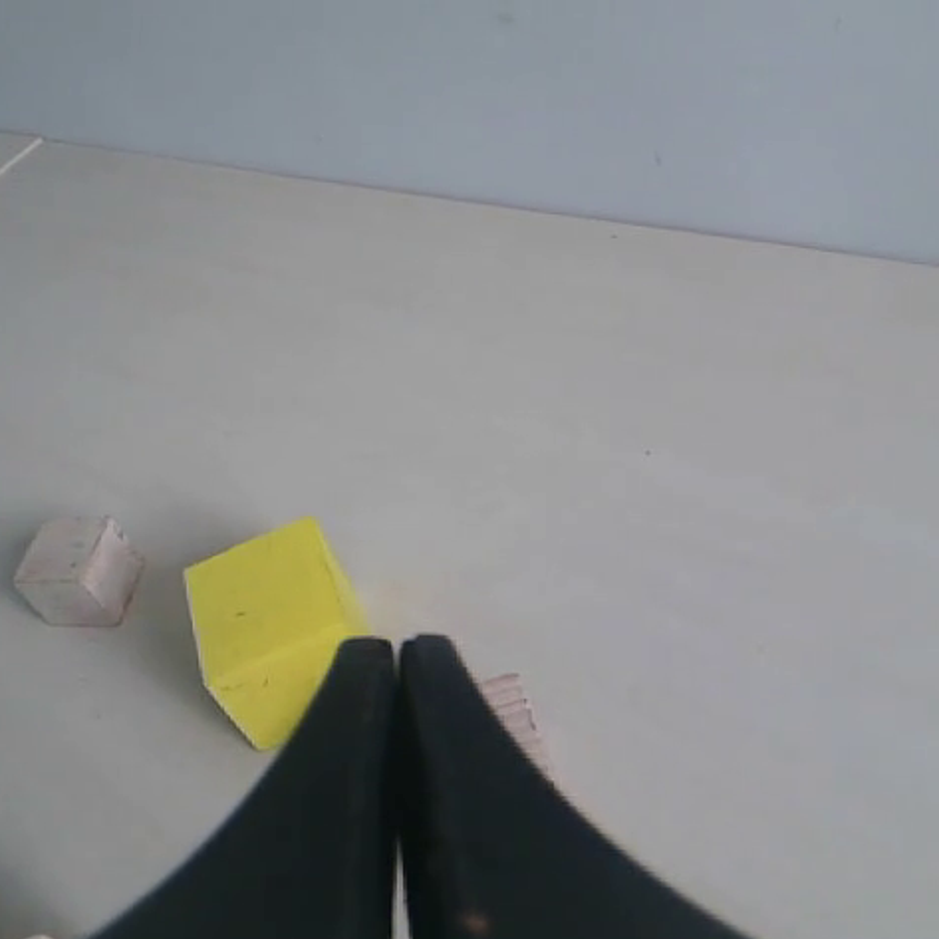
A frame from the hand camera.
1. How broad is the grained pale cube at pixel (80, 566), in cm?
Approx. 5.8 centimeters
